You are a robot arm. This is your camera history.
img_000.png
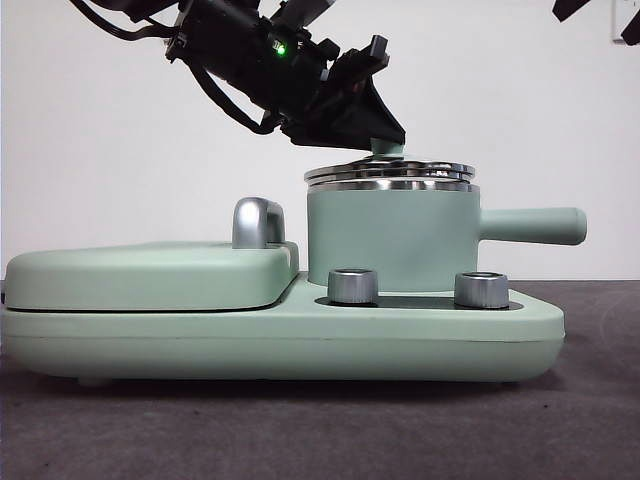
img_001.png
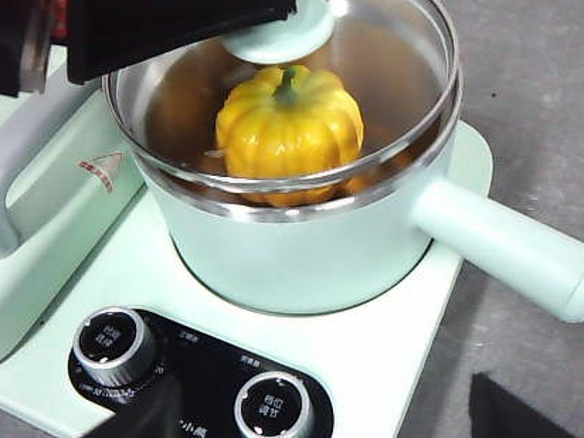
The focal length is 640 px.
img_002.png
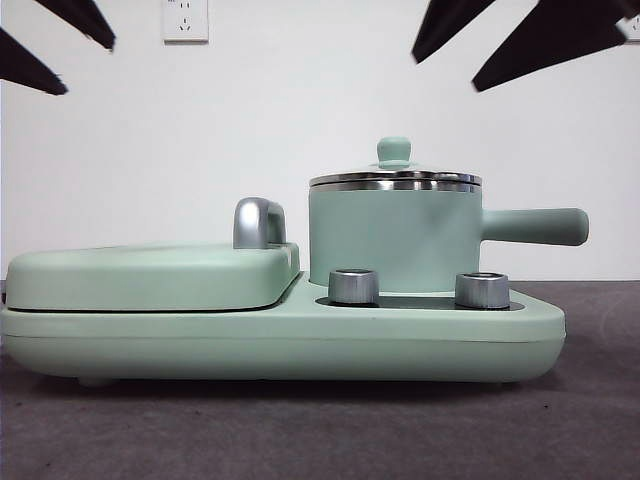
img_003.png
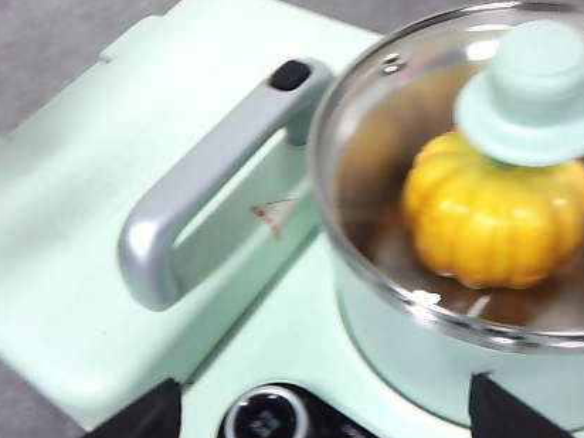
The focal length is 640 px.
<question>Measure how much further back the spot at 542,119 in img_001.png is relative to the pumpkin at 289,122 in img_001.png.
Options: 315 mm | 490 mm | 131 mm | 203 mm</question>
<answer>131 mm</answer>
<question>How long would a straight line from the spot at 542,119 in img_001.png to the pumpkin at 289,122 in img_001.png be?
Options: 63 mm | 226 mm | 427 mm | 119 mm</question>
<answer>226 mm</answer>
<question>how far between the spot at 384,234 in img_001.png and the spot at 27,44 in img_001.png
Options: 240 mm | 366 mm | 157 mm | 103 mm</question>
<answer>157 mm</answer>
